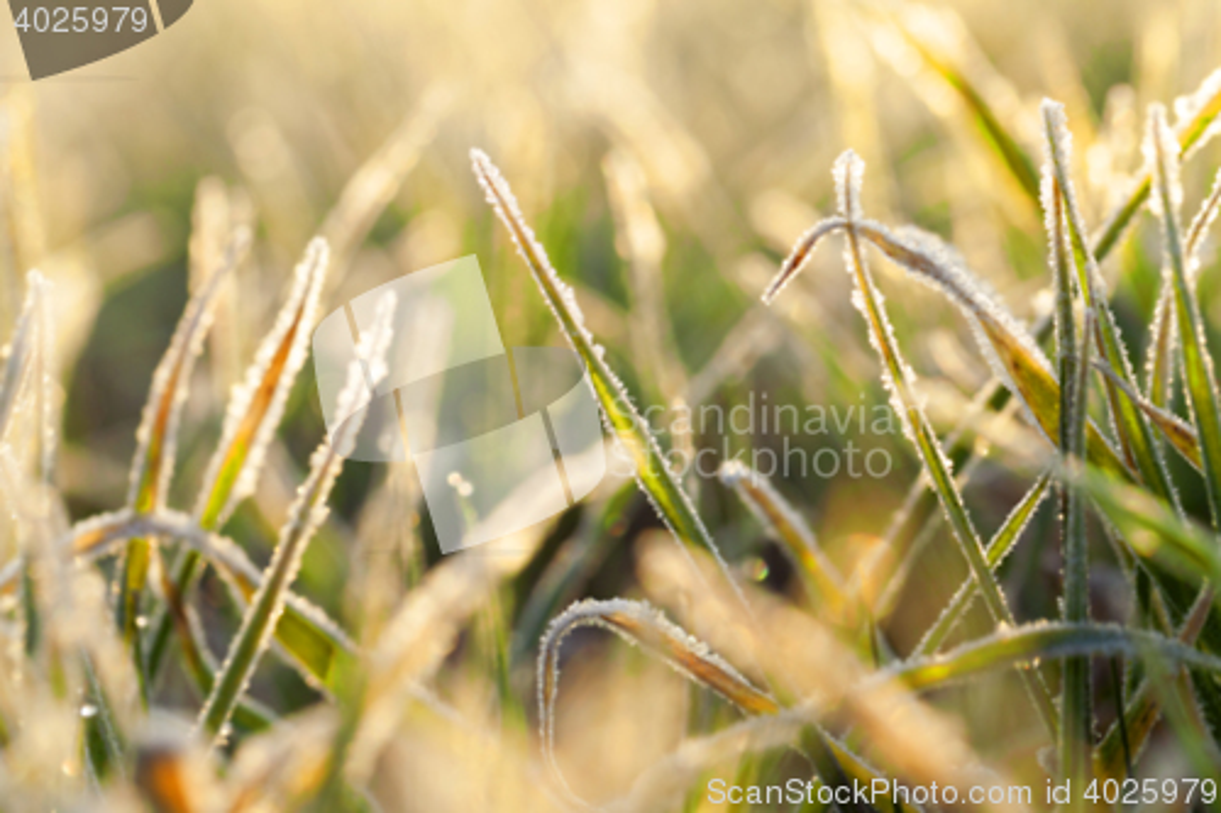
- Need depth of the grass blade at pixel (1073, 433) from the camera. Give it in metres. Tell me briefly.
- The grass blade at pixel (1073, 433) sits 0.111 m from the camera.
